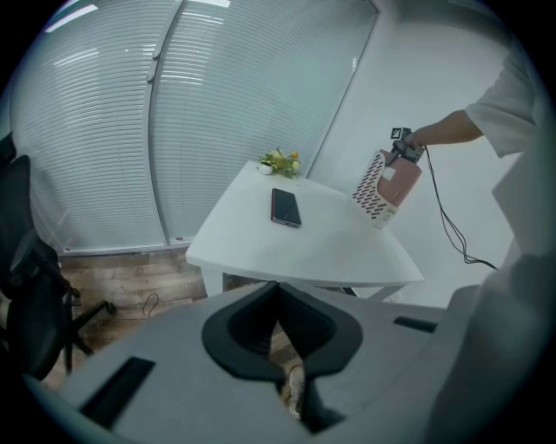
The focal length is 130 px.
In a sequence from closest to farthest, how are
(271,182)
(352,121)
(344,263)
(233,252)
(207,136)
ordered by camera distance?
1. (233,252)
2. (344,263)
3. (271,182)
4. (207,136)
5. (352,121)

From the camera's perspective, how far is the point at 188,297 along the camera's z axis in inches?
27.03

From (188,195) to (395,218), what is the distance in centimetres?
138.1

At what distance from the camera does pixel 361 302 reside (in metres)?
0.063

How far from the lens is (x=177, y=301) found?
2.079 ft

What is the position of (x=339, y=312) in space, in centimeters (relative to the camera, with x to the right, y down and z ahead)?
(3.3, 4.9, 5.7)

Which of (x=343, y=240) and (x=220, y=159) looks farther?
(x=220, y=159)

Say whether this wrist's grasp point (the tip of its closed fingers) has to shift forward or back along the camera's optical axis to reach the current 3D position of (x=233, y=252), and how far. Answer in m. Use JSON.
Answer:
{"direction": "forward", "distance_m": 0.096}

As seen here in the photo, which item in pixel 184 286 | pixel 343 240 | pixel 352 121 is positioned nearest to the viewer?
pixel 343 240

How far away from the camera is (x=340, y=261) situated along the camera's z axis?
0.275m

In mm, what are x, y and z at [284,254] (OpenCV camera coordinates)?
(14, 65, 241)

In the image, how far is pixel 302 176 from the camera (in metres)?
1.046

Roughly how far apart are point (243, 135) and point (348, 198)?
70.6 centimetres

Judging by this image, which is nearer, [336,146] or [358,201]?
[358,201]

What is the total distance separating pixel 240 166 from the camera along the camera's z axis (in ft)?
2.480

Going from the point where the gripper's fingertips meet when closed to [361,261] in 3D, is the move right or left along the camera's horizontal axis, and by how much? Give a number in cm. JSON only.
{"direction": "right", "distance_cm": 21.4}

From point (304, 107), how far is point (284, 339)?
1526 mm

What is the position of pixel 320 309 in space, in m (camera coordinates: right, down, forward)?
(0.024, 0.050, 0.062)

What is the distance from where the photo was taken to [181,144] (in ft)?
1.715

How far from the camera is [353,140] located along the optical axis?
0.929 metres

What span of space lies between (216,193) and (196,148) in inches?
12.08

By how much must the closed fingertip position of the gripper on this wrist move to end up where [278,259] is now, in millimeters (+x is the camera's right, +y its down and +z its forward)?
(-6, 18, 117)

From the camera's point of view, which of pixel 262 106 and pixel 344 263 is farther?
pixel 262 106

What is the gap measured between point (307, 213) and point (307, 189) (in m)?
0.217

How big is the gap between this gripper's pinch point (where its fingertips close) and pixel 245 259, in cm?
11.3

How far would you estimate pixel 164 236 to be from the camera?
0.776 metres

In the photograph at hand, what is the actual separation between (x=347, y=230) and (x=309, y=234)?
0.173 meters
